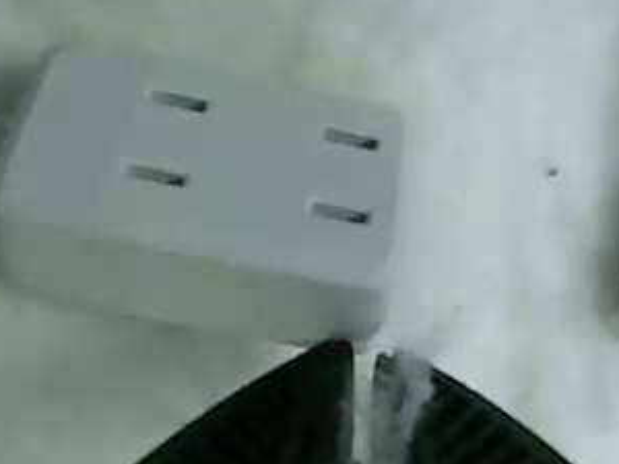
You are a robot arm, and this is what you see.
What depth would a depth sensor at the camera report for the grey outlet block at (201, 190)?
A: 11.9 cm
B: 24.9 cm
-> A
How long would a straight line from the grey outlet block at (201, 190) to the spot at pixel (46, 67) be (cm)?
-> 2.8 cm.
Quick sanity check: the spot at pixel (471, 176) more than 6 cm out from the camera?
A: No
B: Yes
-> B
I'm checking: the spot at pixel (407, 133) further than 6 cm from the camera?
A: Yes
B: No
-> A
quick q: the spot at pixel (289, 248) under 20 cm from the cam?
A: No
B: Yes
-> B
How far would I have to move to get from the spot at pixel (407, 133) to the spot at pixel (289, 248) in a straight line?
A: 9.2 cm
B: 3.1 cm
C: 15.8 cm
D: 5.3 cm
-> B
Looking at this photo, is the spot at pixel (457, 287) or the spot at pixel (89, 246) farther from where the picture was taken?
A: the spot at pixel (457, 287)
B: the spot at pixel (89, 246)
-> A
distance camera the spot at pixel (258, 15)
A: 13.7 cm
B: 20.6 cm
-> A
